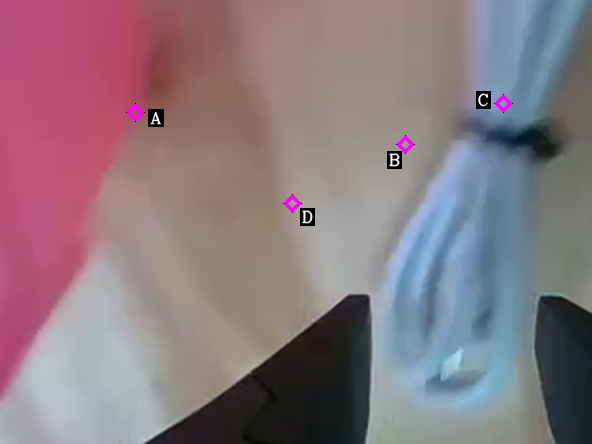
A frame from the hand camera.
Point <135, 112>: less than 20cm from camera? Yes
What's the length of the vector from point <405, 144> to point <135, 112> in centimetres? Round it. 5
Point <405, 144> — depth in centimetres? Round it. 12
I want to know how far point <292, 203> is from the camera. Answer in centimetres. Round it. 12
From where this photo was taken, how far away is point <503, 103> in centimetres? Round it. 11
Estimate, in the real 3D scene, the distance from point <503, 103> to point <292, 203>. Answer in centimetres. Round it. 4
